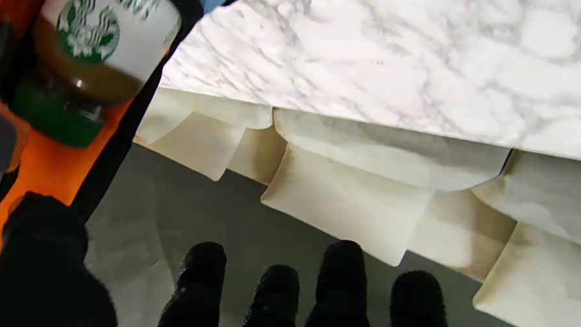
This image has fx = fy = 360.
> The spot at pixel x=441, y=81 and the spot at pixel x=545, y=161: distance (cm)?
35.9 cm.
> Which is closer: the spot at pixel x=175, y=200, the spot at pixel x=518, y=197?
The spot at pixel x=518, y=197.
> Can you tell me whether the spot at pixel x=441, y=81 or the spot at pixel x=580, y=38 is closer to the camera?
The spot at pixel x=580, y=38.
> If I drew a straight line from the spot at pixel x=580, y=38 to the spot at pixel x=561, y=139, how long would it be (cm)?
14.5 cm.
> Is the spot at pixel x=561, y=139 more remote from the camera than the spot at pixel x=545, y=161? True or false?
False.
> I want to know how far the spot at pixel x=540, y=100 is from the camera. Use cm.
32.1 cm.
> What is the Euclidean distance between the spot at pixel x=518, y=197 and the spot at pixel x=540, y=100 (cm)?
32.5 cm.
